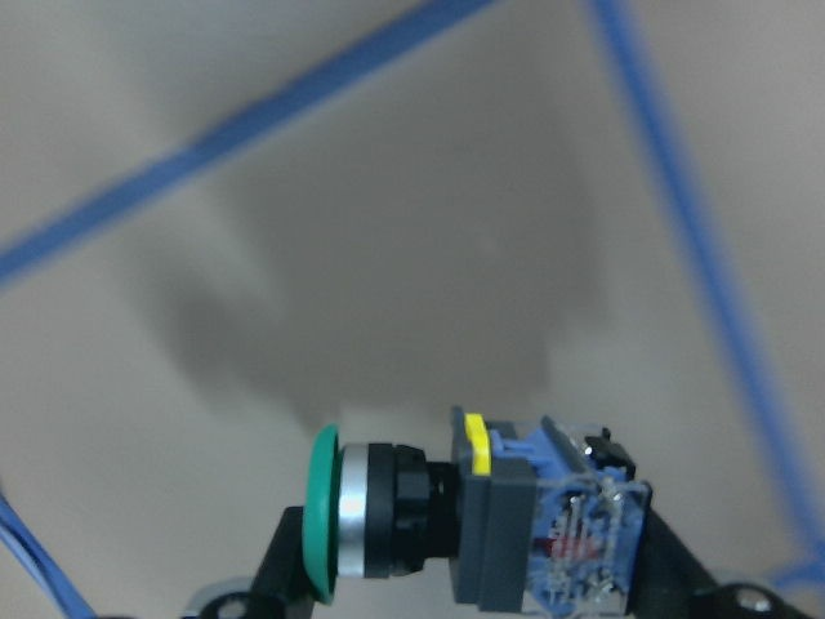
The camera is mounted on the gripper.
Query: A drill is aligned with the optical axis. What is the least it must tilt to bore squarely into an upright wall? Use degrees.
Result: roughly 78°
